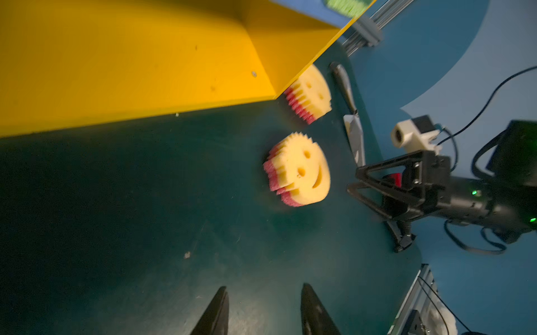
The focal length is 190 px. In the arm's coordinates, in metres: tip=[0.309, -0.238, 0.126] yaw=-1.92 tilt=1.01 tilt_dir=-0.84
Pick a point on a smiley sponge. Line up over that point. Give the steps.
Smiley sponge: pixel (295, 166)
Going straight down, the gripper lands at: (190, 281)
Error right in the picture ≈ 0.109 m
Error up in the picture ≈ 0.126 m
Picture right, in the arm's axes = (cos(yaw), sin(yaw)) = (cos(-1.92), sin(-1.92)) = (-0.342, -0.940)
Picture up, in the arm's axes = (-sin(yaw), cos(yaw)) = (0.940, -0.342)
Move = error right * picture right + error up * picture up = 0.109 * (-0.342, -0.940) + 0.126 * (0.940, -0.342) = (0.081, -0.146) m
Goal = tip + move = (0.309, -0.238) + (0.081, -0.146) = (0.390, -0.384) m
Length of the move = sqrt(0.081^2 + (-0.146)^2) = 0.167 m
Already lined up (within 0.02 m)? 0.167 >= 0.02, so no
